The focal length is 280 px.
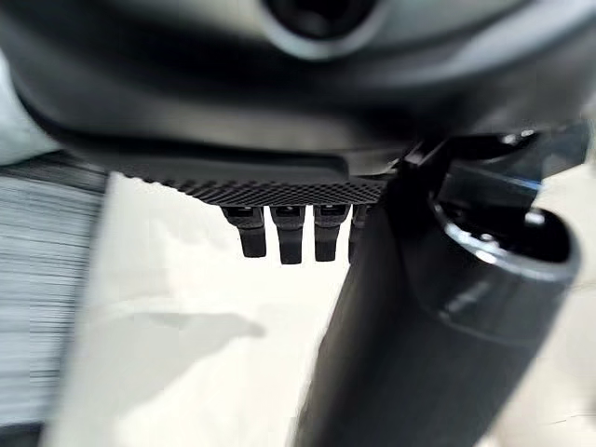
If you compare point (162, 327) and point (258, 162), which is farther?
point (162, 327)

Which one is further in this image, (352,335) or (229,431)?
(229,431)

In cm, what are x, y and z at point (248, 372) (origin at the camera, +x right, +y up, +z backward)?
(-5.7, -12.6, -25.7)

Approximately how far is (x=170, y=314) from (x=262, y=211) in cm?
17.1

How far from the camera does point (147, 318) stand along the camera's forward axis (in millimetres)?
245

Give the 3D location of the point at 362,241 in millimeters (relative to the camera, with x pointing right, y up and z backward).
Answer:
(14, -2, -80)

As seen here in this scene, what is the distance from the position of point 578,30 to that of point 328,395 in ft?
0.329

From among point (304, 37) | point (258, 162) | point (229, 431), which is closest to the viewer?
point (304, 37)

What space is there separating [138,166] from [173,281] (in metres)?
0.211

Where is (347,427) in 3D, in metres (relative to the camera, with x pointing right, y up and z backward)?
(0.010, -0.056, -0.082)

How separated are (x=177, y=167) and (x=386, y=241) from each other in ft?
0.181

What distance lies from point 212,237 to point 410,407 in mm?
238

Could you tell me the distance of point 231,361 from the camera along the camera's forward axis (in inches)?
9.91

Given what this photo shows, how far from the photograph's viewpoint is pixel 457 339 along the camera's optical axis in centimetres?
6.3

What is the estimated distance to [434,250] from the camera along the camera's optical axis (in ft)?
0.205

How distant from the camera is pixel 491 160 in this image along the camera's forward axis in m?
0.062

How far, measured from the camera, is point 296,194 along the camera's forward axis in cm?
9.0

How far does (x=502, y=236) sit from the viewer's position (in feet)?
0.208

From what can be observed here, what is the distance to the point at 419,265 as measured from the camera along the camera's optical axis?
0.209ft

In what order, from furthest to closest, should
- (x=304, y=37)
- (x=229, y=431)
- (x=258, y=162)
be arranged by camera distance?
(x=229, y=431) > (x=258, y=162) > (x=304, y=37)

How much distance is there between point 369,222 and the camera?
78 mm
